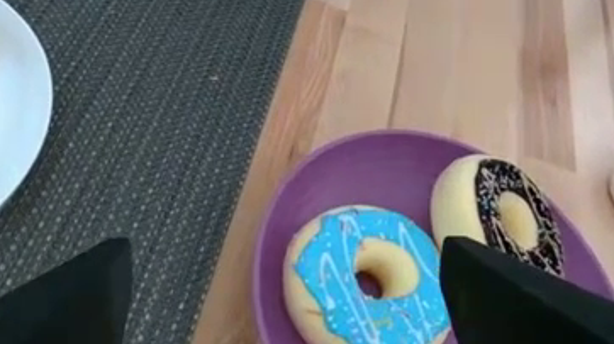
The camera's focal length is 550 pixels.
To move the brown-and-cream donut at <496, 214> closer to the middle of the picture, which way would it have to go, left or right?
left
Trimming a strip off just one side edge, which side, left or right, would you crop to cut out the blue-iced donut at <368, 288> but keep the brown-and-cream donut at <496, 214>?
left
